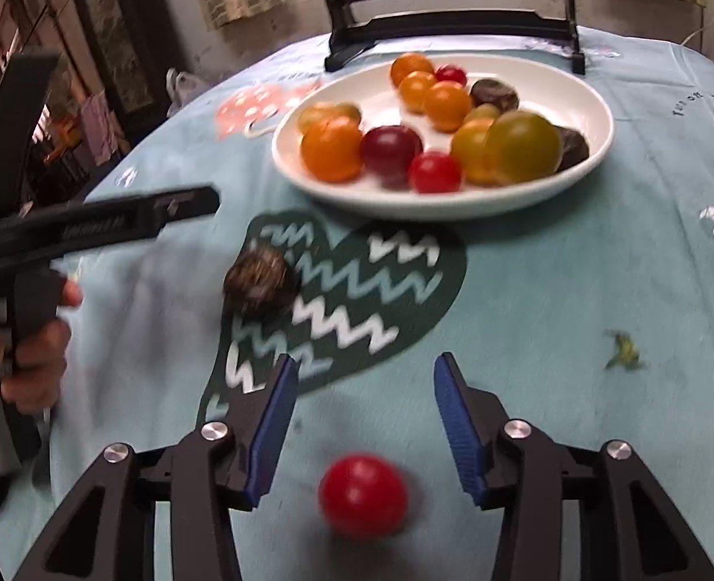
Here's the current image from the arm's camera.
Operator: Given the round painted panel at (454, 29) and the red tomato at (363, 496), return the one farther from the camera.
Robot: the round painted panel
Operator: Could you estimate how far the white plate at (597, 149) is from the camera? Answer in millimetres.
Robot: 157mm
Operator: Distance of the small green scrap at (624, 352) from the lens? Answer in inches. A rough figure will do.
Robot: 5in
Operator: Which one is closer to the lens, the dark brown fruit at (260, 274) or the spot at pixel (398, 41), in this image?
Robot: the dark brown fruit at (260, 274)
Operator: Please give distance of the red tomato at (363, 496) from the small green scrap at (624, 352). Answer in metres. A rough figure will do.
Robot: 0.12m
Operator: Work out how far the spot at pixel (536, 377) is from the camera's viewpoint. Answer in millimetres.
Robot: 126mm
